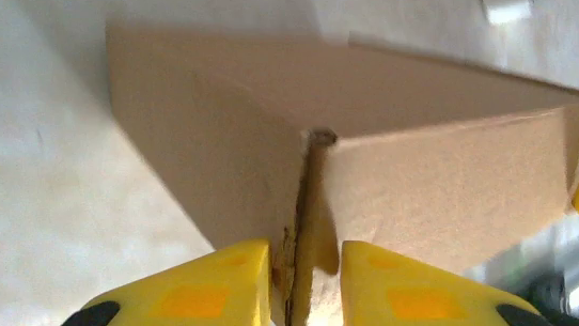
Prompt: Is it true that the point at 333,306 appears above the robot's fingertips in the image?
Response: no

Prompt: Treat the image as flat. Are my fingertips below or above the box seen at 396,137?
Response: below

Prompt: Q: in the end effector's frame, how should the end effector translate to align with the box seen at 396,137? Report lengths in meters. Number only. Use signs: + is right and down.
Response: (0.020, -0.024)

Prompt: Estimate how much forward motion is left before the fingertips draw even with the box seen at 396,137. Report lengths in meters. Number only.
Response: 0.013

